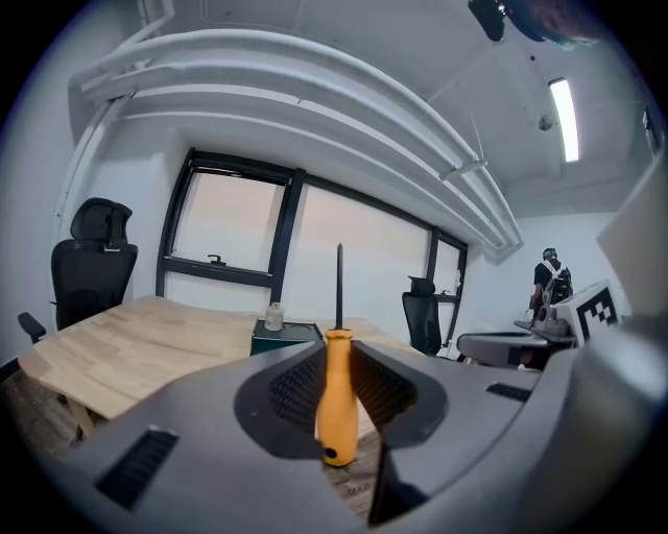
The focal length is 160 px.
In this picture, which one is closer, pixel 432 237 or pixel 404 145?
pixel 404 145

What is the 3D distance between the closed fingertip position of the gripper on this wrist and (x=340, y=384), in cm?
3.3

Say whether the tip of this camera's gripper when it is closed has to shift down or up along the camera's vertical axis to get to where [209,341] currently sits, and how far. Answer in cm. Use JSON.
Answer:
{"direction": "down", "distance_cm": 19.9}

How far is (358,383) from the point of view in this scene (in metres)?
0.095

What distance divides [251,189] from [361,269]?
3.670 ft

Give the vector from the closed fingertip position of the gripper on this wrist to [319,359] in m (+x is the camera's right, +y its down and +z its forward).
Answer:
(-0.017, 0.008, -0.014)

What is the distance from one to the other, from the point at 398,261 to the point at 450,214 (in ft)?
2.568

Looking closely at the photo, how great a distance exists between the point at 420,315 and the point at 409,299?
16.1 cm

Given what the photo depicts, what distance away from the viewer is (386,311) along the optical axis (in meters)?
1.555

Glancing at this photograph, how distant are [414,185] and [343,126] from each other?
0.774 metres

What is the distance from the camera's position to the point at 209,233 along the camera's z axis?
93.5 cm

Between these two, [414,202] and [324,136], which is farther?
[414,202]

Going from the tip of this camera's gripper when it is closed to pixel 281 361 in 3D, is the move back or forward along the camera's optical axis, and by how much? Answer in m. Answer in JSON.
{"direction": "back", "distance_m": 0.035}

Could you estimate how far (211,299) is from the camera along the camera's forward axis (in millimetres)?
948

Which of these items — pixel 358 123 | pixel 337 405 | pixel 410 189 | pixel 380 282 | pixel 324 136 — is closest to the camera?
pixel 337 405

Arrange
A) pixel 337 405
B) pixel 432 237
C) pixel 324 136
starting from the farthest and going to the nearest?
pixel 432 237, pixel 324 136, pixel 337 405

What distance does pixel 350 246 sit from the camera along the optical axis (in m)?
1.353

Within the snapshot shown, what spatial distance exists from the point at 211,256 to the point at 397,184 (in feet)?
4.884

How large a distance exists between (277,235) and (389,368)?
1.116 meters

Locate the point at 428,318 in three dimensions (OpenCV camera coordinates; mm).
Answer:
(784, 427, 1153)

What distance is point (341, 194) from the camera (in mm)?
1272

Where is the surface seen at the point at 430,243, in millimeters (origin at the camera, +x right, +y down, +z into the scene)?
(1165, -283, 1709)

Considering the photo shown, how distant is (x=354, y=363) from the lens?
0.328 ft

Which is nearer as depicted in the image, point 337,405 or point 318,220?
point 337,405

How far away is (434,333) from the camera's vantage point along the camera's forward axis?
3.715 feet

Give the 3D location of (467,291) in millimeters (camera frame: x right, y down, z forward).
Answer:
(2009, 369, 1944)

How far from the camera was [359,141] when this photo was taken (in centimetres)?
93.1
